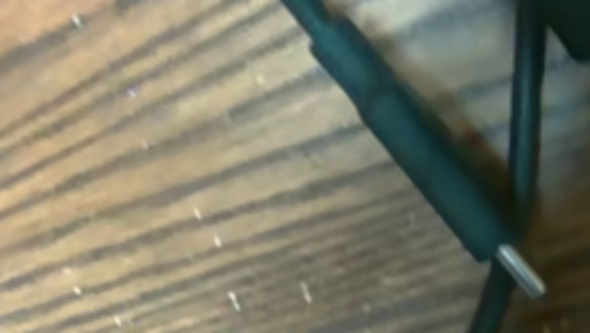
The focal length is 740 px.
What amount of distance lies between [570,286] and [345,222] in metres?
0.033

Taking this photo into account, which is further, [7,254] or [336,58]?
[7,254]

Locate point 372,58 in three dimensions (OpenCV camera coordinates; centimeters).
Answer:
(1.1, -1.4, 10.2)

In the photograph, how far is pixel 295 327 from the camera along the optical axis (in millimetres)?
114

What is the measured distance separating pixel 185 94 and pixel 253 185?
0.058 ft

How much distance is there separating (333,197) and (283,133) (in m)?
0.012

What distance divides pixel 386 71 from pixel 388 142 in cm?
1.0

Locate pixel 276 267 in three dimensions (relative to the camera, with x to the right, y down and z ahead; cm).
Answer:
(-0.3, 1.6, 11.4)

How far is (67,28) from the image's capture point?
0.123 meters

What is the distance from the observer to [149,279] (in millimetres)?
125

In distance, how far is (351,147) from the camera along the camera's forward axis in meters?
0.106

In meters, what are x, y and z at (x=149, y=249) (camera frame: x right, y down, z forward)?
(-0.024, 0.014, 0.124)

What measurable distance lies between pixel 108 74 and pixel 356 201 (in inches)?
1.81

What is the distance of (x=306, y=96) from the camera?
108 mm

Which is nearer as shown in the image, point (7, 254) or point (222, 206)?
point (222, 206)

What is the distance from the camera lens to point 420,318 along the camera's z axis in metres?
0.105

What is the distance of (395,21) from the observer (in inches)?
3.98

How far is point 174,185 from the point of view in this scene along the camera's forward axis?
12.0 cm

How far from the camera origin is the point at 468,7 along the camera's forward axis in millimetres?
97
